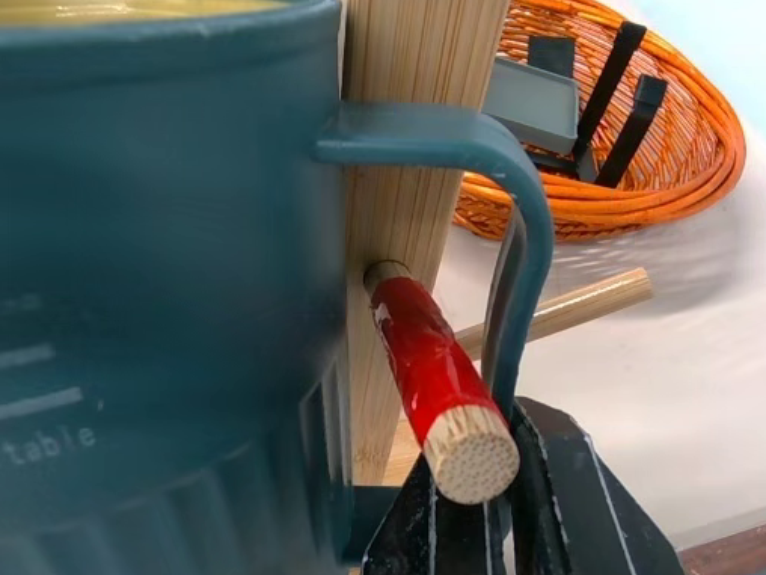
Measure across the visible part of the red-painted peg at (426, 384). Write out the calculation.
Actual span ≈ 1.0 cm
Opposite edges: (400, 396), (473, 364)
Apparent span = sqrt((473 - 400)^2 + (396 - 364)^2) = 80 px
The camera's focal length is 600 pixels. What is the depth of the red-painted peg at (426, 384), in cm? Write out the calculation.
Distance from the camera = focal length * actual span / apparent span = 600 * 1.0 / 80 = 7.5 cm
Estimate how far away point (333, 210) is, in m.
0.08
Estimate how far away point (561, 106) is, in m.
0.40
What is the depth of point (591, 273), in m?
0.37
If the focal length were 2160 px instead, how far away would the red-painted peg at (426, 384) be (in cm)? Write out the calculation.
Distance from the camera = focal length * actual span / apparent span = 2160 * 1.0 / 80 = 27.0 cm
